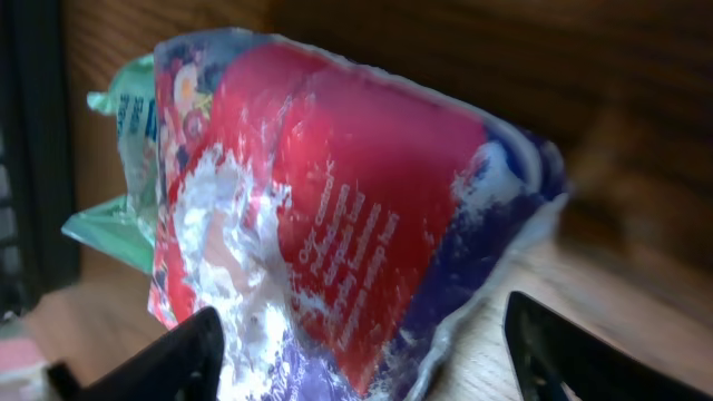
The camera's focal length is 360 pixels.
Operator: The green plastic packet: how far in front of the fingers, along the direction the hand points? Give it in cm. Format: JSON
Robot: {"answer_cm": 8.6}
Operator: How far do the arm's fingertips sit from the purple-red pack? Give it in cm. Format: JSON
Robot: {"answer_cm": 4.0}
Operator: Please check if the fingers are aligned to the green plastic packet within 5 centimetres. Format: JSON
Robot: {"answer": false}
